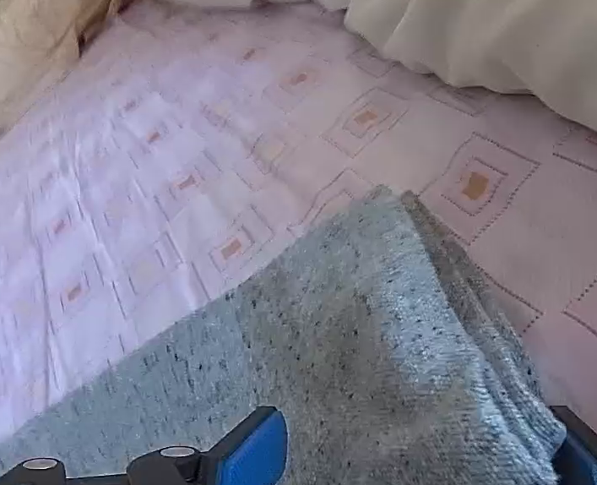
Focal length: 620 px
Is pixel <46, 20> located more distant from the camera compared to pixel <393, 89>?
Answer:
yes
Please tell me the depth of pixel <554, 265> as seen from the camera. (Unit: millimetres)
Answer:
That's 173 mm.
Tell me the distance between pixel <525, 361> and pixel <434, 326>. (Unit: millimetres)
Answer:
I'd say 28 mm.
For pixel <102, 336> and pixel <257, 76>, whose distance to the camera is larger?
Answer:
Pixel <257, 76> is the more distant one.
